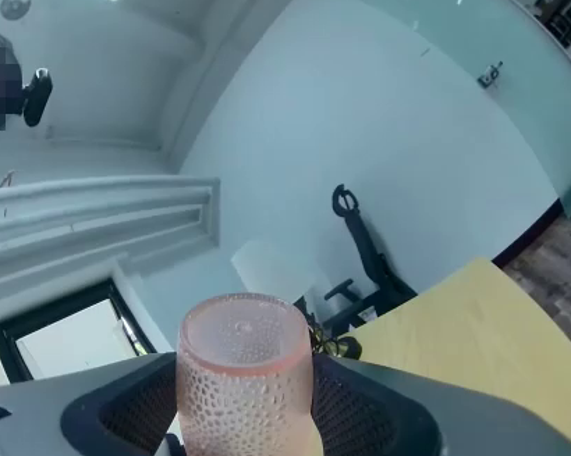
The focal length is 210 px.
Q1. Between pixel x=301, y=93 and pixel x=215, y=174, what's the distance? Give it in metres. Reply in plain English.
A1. The Euclidean distance from pixel x=301, y=93 to pixel x=215, y=174 measures 1.02 meters.

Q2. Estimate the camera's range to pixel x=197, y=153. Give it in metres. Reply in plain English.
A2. The camera's distance to pixel x=197, y=153 comes out to 1.96 meters.

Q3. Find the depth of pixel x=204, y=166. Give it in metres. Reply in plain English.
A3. In this image, the depth of pixel x=204, y=166 is roughly 1.94 meters.

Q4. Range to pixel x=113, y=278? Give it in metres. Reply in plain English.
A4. From the viewpoint of this photo, pixel x=113, y=278 is 1.21 meters away.

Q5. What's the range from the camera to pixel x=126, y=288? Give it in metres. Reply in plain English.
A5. Along the camera's viewing axis, pixel x=126, y=288 is 1.15 meters out.

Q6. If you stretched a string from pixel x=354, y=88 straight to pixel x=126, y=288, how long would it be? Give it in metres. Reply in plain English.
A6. Straight-line distance, pixel x=354, y=88 to pixel x=126, y=288: 2.08 meters.

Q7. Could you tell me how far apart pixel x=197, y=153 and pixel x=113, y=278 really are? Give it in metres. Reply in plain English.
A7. The estimated distance from pixel x=113, y=278 to pixel x=197, y=153 is 1.42 meters.

